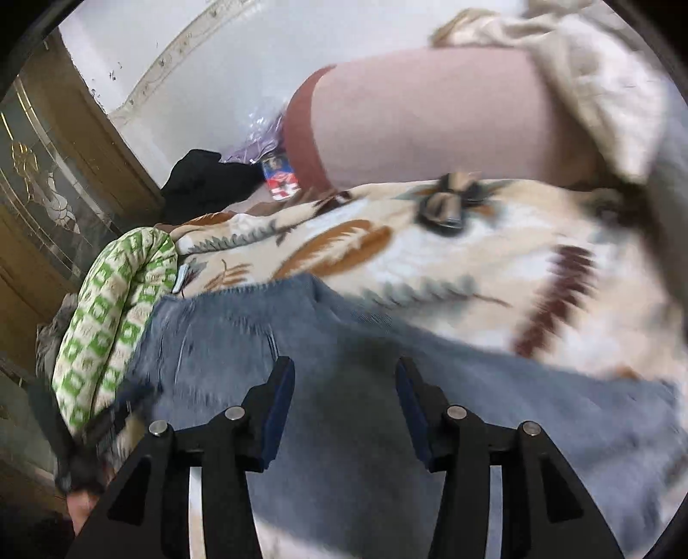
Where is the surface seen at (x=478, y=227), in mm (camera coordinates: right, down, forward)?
(165, -83, 284)

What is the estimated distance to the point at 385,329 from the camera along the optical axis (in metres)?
0.234

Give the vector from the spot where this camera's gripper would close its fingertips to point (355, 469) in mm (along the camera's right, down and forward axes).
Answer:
(8, 95, 40)

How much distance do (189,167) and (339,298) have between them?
62.4cm

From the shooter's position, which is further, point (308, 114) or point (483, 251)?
point (308, 114)

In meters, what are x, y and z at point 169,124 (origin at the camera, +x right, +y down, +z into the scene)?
(-0.682, -0.674, 0.702)

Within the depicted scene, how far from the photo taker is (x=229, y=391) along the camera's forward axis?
0.778 feet

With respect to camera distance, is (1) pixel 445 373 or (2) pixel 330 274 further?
(2) pixel 330 274

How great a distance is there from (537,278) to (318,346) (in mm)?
239

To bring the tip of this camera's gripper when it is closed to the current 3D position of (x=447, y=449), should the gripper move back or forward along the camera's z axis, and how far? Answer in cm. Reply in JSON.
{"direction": "back", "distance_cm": 6.6}

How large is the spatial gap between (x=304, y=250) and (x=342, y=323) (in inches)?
6.20

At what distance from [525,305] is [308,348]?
220mm

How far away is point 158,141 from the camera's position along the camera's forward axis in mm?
781

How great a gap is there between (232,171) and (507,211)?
51.2 cm

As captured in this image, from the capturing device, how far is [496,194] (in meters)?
0.299

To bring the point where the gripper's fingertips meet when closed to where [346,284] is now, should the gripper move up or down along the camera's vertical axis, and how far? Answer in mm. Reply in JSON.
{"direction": "up", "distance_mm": 49}

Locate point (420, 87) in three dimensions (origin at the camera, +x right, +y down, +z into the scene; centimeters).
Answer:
(11.8, -31.9, 30.0)

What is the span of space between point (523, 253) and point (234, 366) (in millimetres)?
338

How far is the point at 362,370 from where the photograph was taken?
0.225 metres

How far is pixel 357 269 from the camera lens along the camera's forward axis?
312mm

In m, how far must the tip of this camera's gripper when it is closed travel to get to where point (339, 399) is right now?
0.099

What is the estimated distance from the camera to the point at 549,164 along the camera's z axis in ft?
0.875

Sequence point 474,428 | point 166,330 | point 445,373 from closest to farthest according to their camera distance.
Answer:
point 474,428 < point 445,373 < point 166,330

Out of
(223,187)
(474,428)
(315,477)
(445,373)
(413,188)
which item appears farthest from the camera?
(223,187)

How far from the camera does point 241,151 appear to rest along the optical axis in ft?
1.633

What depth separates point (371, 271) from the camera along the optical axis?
304mm

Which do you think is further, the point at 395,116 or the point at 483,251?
the point at 395,116
